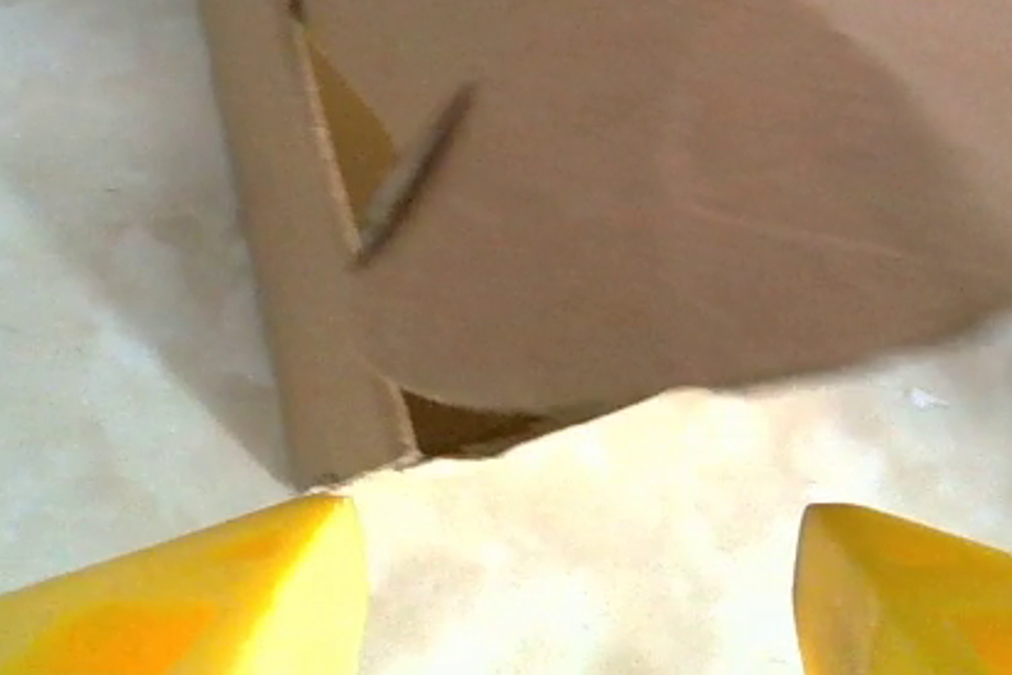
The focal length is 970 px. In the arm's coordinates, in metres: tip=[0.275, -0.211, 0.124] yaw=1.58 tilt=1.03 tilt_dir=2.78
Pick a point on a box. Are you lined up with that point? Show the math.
Box: at (664, 92)
Going straight down, the gripper lands at: (273, 610)
Gap right in the image ≈ -0.017 m (measured in the arm's xy plane; from this camera angle, the point appears right of the landing spot)
Gap up in the image ≈ 0.025 m
Image right, in the arm's axes = (cos(yaw), sin(yaw)) = (cos(1.58), sin(1.58)) = (-0.009, 1.000)
Image up, in the arm's axes = (-sin(yaw), cos(yaw)) = (-1.000, -0.009)
Move = gap right × image right + gap up × image up = -0.017 × (-0.009, 1.000) + 0.025 × (-1.000, -0.009) = (-0.025, -0.017) m
New position = tip + move = (0.275, -0.211) + (-0.025, -0.017) = (0.250, -0.228) m
Distance to move = √((-0.025)² + (-0.017)²) = 0.030 m
Lined up (within 0.02 m)? 0.030 ≥ 0.02, so no
